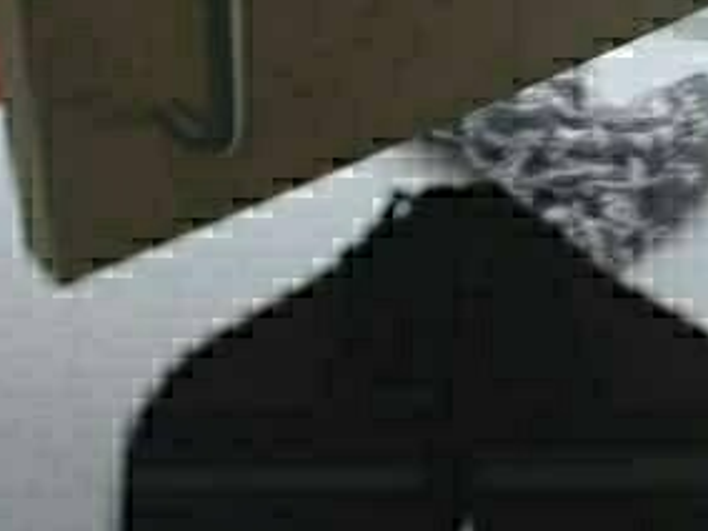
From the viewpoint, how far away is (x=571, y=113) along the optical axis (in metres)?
0.908

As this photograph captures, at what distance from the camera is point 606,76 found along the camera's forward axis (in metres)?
1.023

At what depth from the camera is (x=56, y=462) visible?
79.2cm

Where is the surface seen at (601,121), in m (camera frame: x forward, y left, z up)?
(0.935, -0.145, 0.084)

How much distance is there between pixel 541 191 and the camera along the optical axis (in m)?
0.894

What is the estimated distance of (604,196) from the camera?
0.885 meters

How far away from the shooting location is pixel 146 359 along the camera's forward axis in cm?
83.9

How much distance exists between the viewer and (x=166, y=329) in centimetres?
85.6

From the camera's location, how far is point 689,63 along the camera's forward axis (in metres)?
1.045

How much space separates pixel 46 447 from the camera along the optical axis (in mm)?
797
